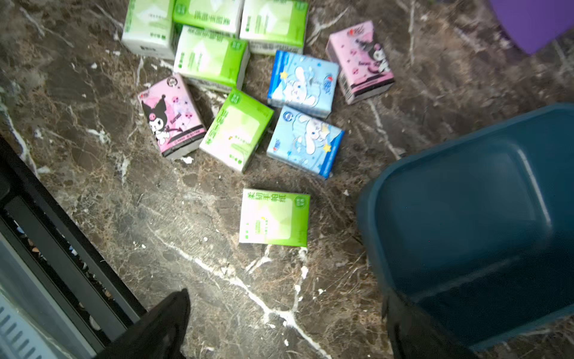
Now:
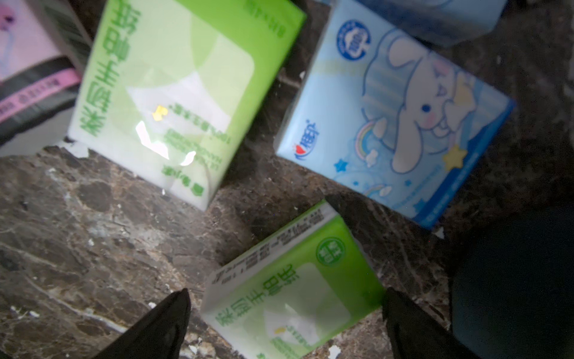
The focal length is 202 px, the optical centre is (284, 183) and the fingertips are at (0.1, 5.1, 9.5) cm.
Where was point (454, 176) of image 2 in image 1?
[329, 155]
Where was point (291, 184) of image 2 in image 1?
[274, 171]
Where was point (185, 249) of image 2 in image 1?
[226, 205]
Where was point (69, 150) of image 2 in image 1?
[184, 160]
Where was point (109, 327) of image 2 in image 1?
[180, 254]
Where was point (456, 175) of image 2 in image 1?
[329, 154]
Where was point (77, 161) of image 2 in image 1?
[186, 165]
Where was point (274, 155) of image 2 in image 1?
[266, 156]
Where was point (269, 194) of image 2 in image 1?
[265, 176]
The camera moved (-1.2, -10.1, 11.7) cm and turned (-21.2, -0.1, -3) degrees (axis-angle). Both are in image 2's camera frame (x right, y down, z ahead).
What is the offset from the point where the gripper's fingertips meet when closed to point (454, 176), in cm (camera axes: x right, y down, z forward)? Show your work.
In image 1: (329, 155)
Lens distortion: small
With the camera's turn undone = (329, 155) rotated by (21.2, 0.1, 3) degrees = (339, 74)
Disparity in x = 339 - 454 = -115 px
Pixels from centre = 339 - 284 = 55 px
Depth = (focal length × move right - pixels from centre × move ahead) / disparity = (202 × (-1.2) - 55 × 11.7) / (-115) = (-242.4 - 643.5) / (-115) = -885.9 / (-115) = 7.7 cm
Right of the camera = (x - centre x) × depth / focal length = (454 - 284) × 7.7 / 202 = 6.5 cm
Down from the camera = (y - centre y) × depth / focal length = (176 - 183) × 7.7 / 202 = -0.3 cm
Offset = (right, down, depth) - fingertips = (6.5, -0.3, 7.7) - (0.1, 5.1, 9.5) = (6.4, -5.4, -1.8) cm
Between the fingers? no
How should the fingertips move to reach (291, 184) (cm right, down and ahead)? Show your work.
In image 1: (274, 171)
Lens distortion: small
With the camera's turn undone = (274, 171) rotated by (21.2, 0.1, 3) degrees = (276, 90)
Disparity in y = 90 - 184 = -94 px
Pixels from centre = 90 - 183 = -93 px
Depth = (focal length × move down - pixels from centre × move ahead) / disparity = (202 × (-10.1) - (-93) × 11.7) / (-94) = (-2040.2 - (-1088.1)) / (-94) = -952.1 / (-94) = 10.1 cm
Right of the camera = (x - centre x) × depth / focal length = (291 - 284) × 10.1 / 202 = 0.4 cm
Down from the camera = (y - centre y) × depth / focal length = (184 - 183) × 10.1 / 202 = 0.0 cm
Offset = (right, down, depth) - fingertips = (0.4, 0.0, 10.1) - (0.1, 5.1, 9.5) = (0.3, -5.1, 0.6) cm
Between the fingers? no
